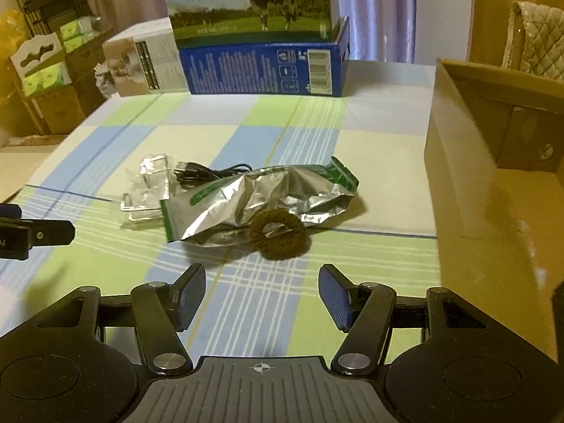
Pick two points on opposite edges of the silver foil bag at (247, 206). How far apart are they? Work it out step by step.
True size ≈ 18.5 cm
Edge pixels: (164, 227), (357, 179)
Apparent size = √((357 − 164)² + (227 − 179)²) = 199 px
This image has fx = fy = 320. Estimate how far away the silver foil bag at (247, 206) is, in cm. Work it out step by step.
Depth = focal length × true size / apparent size = 320 × 18.5 / 199 = 29.7 cm
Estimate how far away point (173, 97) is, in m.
0.572
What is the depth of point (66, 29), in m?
1.157
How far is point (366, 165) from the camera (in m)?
0.355
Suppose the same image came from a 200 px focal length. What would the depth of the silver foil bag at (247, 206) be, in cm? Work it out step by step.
Depth = focal length × true size / apparent size = 200 × 18.5 / 199 = 18.6 cm
